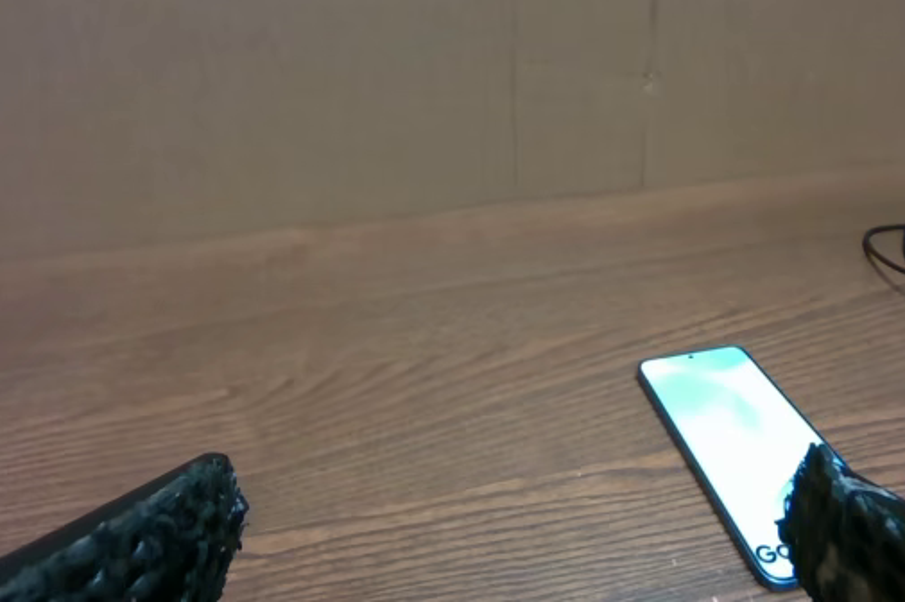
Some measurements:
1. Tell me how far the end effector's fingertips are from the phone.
about 259 mm
